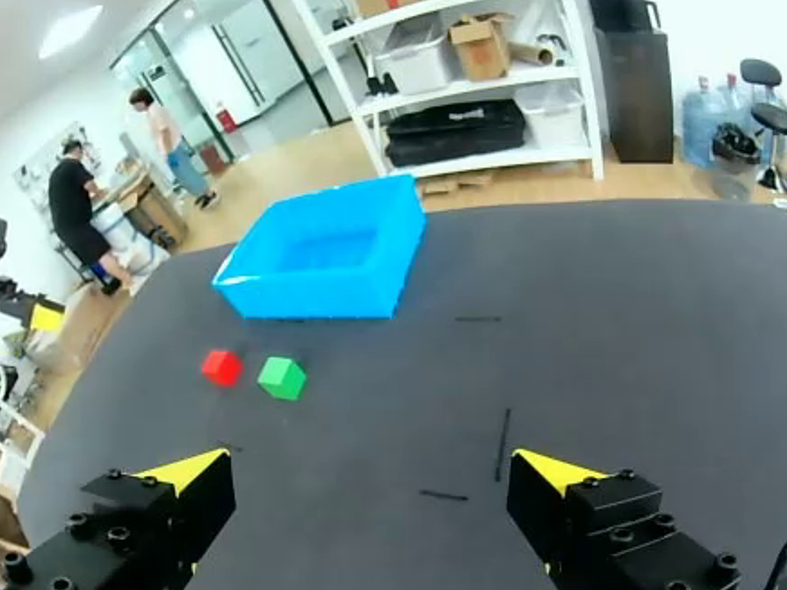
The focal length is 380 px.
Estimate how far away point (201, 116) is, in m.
3.542
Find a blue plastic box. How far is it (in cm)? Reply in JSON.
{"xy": [325, 255], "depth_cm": 50.8}
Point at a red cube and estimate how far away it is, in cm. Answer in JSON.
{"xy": [221, 368], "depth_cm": 40.3}
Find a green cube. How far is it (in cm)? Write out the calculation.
Position in the image: (282, 377)
Edges: (262, 368), (303, 388)
Size in pixels = sqrt((303 - 262)**2 + (388 - 368)**2) = 46 px
Actual size ~ 4.5 cm
Distance from the camera = focal length * actual size / size in pixels = 380 * 4.5 / 46 = 37.2 cm
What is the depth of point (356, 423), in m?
0.322
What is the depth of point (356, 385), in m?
0.349
